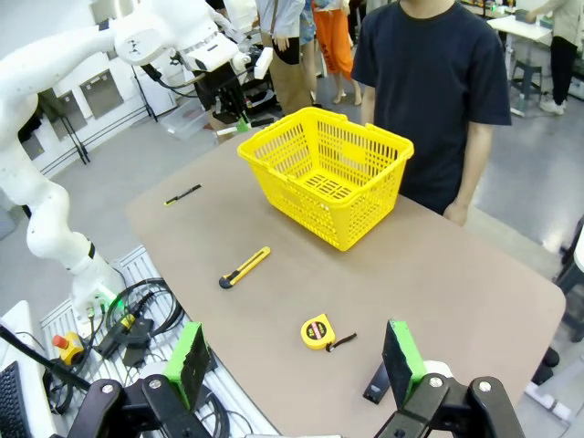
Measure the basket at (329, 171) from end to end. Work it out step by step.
Real span ≈ 36.9 cm
Opposite edges: (271, 126), (393, 208)
Span in pixels = √((393 - 271)² + (208 - 126)²) = 147 px
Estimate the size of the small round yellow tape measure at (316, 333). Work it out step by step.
Real span ≈ 5.8 cm
Opposite edges: (303, 340), (331, 326)
Span in pixels = √((331 - 303)² + (340 - 326)²) = 31 px
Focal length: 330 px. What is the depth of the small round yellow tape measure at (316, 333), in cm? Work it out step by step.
Distance = focal length × real span / span in pixels = 330 × 5.8 / 31 = 61.7 cm
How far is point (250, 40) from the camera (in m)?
2.877
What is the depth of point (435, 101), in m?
0.702
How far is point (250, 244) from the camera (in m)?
0.818
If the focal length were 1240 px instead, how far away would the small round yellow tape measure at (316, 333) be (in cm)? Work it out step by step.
Distance = focal length × real span / span in pixels = 1240 × 5.8 / 31 = 232.0 cm
